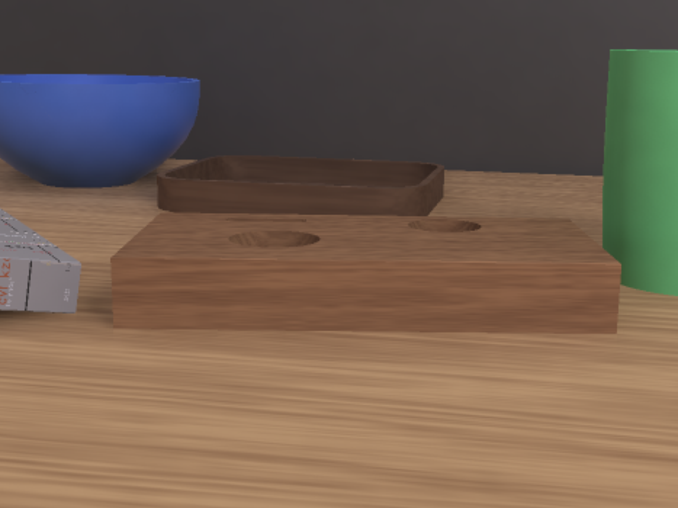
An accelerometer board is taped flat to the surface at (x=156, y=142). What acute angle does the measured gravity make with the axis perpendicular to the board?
57 deg.
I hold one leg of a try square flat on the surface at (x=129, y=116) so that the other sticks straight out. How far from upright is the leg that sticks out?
78 deg.
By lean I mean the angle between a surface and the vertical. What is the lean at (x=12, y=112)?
10 deg.
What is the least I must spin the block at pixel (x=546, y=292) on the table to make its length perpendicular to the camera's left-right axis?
89 deg.
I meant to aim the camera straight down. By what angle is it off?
78 deg.
